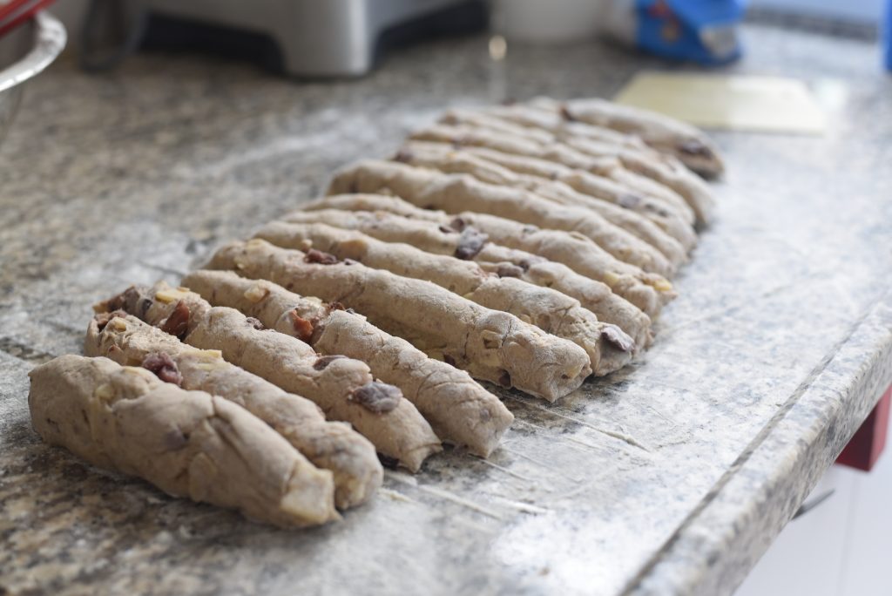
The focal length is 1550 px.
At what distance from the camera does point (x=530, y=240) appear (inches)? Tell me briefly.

33.4 in, roughly.

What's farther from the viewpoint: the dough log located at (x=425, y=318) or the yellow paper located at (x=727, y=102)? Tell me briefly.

The yellow paper lies farther out.

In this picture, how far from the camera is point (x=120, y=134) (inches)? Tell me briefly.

The camera is 42.8 in from point (x=120, y=134).

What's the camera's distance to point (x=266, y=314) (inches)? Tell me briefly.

It's about 31.0 in away.

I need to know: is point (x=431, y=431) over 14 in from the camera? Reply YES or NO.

YES

